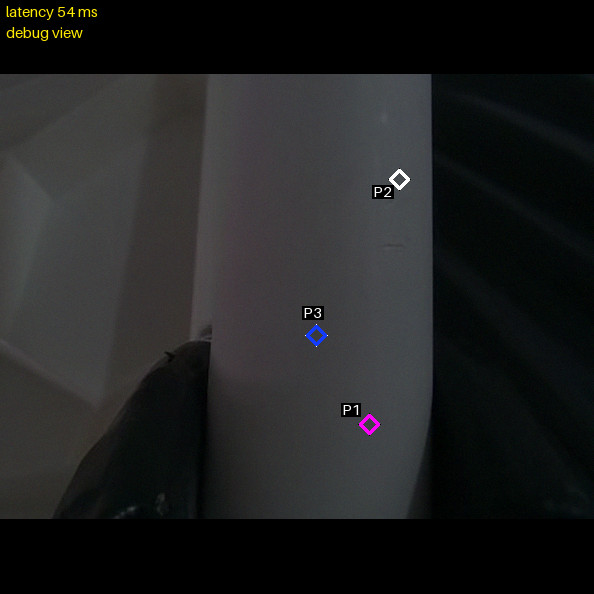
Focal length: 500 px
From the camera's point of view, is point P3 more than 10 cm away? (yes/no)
No.
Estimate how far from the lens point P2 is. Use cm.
About 7 cm.
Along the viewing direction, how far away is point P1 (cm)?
About 7 cm.
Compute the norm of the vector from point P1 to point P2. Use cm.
About 3 cm.
